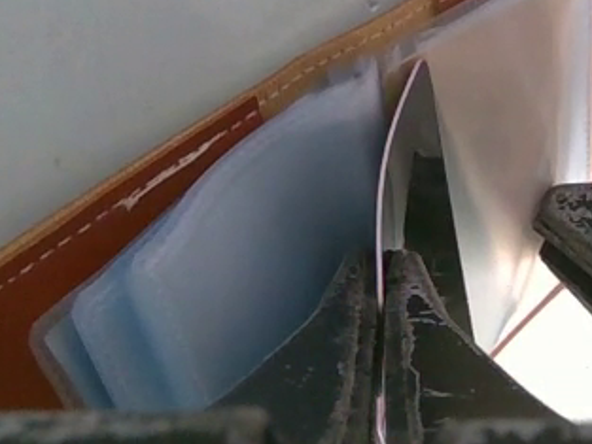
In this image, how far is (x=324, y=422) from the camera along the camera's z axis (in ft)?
0.242

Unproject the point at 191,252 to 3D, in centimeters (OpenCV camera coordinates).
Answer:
(-1.6, 0.4, 12.9)

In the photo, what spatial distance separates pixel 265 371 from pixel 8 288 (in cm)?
4.4

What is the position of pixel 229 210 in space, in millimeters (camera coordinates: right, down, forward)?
(-10, -2, 131)

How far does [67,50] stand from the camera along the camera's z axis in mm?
110

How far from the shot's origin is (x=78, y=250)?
120 millimetres

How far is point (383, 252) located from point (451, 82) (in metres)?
0.041

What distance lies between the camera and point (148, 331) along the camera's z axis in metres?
0.128

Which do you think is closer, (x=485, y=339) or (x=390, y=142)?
(x=390, y=142)

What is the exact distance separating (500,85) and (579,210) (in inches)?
1.40

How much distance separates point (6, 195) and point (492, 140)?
104mm

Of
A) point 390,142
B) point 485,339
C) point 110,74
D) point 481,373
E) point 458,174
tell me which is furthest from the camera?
point 485,339

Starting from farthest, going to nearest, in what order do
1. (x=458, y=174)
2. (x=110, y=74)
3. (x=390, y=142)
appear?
(x=458, y=174)
(x=390, y=142)
(x=110, y=74)

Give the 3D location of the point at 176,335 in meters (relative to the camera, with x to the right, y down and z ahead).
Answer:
(-0.018, 0.017, 0.131)

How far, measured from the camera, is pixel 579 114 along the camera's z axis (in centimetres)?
19.6

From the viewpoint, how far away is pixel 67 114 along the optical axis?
11.4 centimetres

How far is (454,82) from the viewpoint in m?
0.159

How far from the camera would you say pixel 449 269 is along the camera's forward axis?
0.174 meters

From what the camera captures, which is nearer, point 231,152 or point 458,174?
point 231,152

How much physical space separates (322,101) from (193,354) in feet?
0.152

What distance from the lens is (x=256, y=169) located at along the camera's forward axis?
0.434 ft

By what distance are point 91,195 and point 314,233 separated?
0.042 metres

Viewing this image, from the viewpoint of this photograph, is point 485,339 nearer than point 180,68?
No
